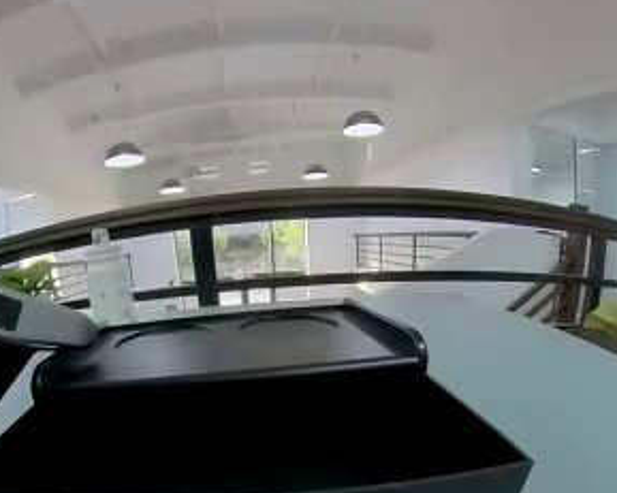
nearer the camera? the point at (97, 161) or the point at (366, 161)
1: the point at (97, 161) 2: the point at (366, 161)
1
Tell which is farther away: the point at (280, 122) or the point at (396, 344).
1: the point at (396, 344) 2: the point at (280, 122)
2
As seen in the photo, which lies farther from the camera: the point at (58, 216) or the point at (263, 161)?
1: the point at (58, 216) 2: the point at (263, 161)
2
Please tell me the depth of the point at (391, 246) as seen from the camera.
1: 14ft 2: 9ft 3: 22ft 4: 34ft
3
